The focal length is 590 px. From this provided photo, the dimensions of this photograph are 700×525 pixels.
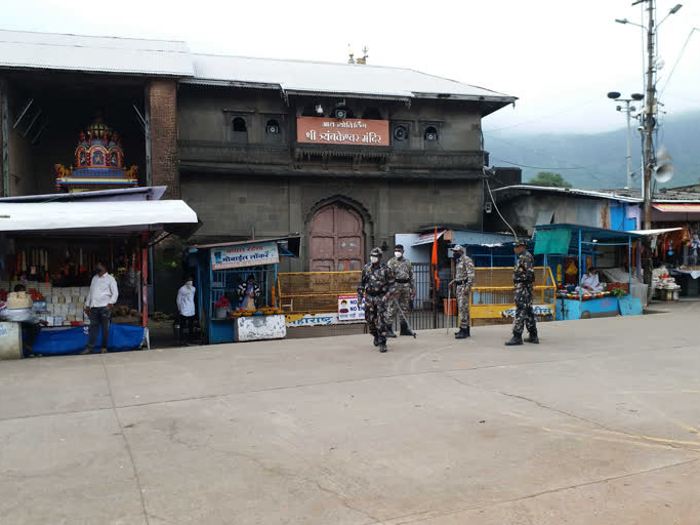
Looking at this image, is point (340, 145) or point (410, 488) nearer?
point (410, 488)

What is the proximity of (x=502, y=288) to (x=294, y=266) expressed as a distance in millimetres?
8093

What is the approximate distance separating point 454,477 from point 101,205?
9.54 m

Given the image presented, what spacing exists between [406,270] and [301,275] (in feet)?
21.5

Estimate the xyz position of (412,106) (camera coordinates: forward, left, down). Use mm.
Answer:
(22964, -2417, -6048)

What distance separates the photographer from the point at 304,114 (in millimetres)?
21500

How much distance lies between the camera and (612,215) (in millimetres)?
22548

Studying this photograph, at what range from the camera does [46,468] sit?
484 cm

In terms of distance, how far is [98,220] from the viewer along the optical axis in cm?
1054

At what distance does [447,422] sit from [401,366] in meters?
3.18

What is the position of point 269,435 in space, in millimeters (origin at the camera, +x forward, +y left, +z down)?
(5773, 792, 1688)

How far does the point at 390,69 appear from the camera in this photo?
85.9ft

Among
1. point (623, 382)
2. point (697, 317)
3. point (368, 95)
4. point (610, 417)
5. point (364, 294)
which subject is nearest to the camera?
point (610, 417)

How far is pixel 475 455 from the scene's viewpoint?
5.15m

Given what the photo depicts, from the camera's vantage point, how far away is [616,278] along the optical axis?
20358 mm

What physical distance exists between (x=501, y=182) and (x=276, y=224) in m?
10.3

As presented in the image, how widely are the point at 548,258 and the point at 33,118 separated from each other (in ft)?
60.1

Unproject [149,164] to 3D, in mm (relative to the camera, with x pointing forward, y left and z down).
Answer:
(18864, 6446, -3142)

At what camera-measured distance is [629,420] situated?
6189 mm

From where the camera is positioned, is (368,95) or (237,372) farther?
(368,95)

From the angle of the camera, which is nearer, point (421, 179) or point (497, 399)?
point (497, 399)

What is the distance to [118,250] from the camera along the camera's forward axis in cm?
1748

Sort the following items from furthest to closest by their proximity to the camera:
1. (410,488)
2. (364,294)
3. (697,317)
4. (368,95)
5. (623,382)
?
(368,95) → (697,317) → (364,294) → (623,382) → (410,488)
